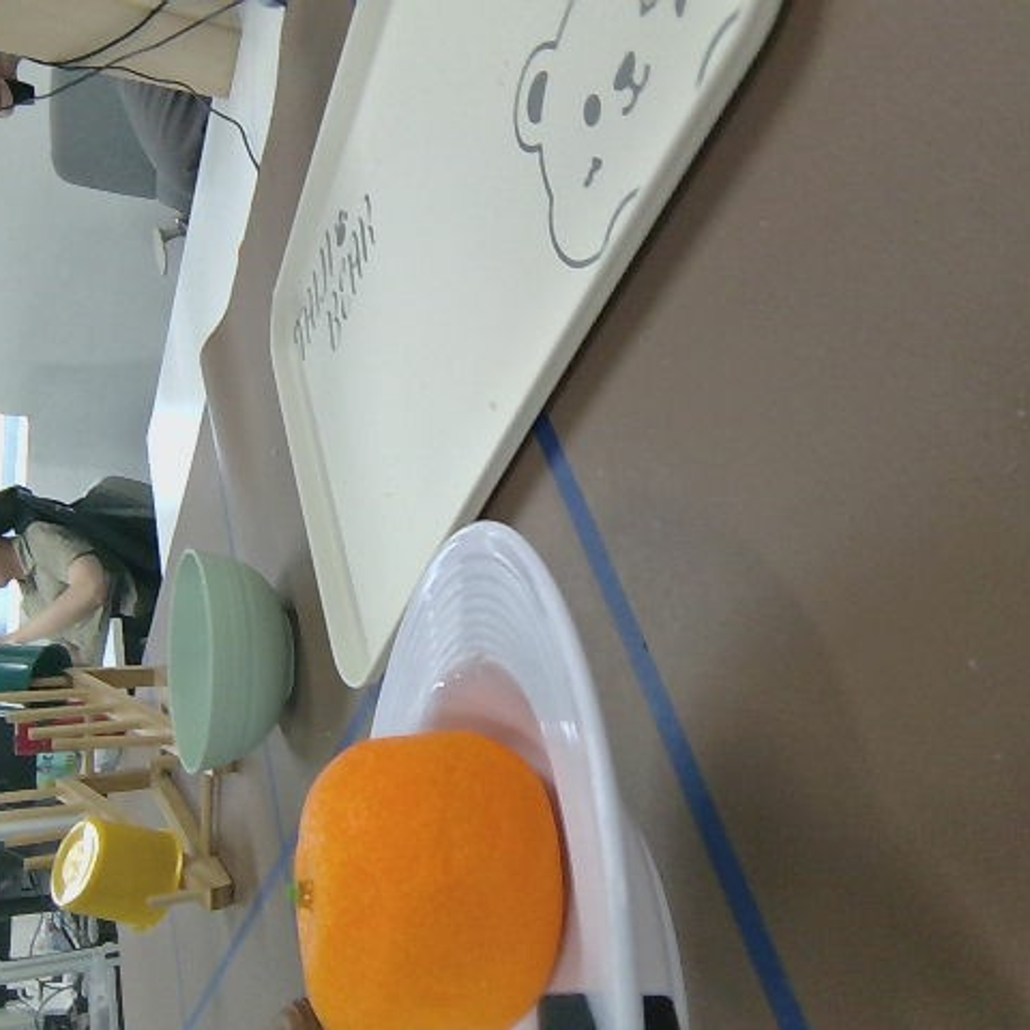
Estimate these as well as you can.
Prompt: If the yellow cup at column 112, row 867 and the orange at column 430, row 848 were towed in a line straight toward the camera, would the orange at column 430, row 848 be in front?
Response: yes

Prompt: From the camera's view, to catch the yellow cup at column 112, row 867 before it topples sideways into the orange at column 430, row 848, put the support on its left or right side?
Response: right

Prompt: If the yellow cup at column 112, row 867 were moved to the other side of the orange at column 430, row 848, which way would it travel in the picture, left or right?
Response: right

